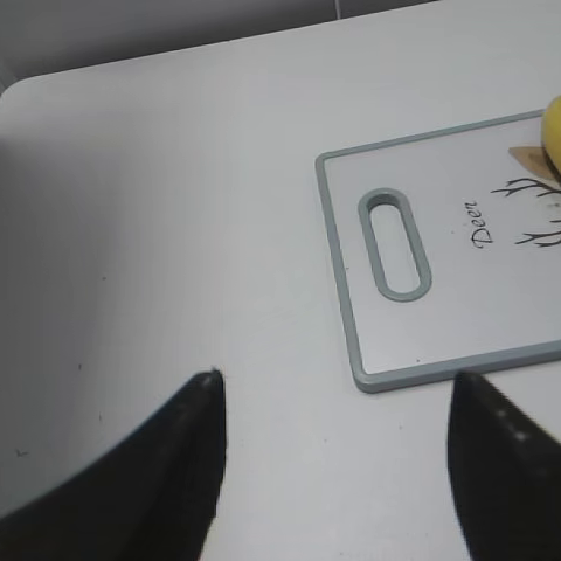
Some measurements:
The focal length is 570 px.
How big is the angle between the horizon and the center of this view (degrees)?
around 51°
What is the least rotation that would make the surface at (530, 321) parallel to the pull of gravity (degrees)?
around 89°
